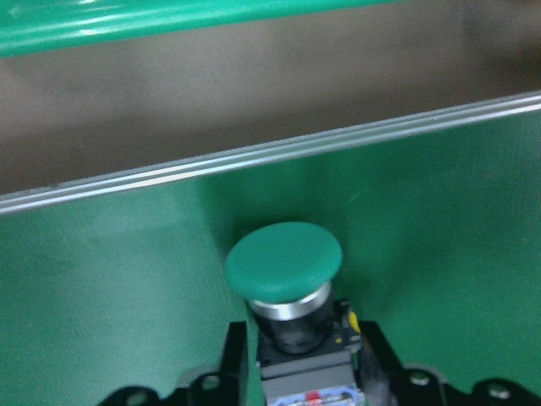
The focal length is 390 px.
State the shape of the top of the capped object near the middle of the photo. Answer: Round, flattened dome
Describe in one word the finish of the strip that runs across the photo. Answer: Shiny
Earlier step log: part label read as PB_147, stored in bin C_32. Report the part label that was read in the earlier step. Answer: The part label was read as PB_147.
How far is pixel [74, 191] away from pixel [263, 343]? Use centimeters. A rough figure will do. Answer: 9 cm
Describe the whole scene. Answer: A close-up view shows a green round-capped push-button with a silver collar and a dark body, seen above a green surface. Dark gripper parts are visible along the bottom edge. A shiny metallic strip runs across the photo, with a brownish-grey area beyond it and a glossy green edge at the top.
How far from the green button at [283, 261] is pixel [59, 187]? Use centimeters. A rough figure will do. Answer: 10 cm
Please tell me the depth of the green button at [283, 261] as seen from the camera. Use centimeters. A rough figure will do. Answer: 13 cm
